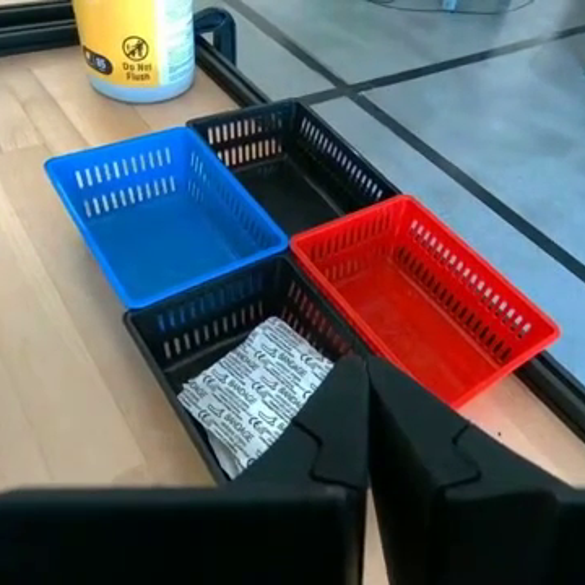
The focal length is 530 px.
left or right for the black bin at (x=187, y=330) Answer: left
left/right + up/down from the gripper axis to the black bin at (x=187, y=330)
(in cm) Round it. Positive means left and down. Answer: (9, 9)
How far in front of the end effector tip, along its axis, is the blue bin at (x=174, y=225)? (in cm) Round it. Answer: 32
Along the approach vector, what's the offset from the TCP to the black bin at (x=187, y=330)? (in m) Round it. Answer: 0.21
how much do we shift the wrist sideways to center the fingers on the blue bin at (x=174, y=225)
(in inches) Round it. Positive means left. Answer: 5
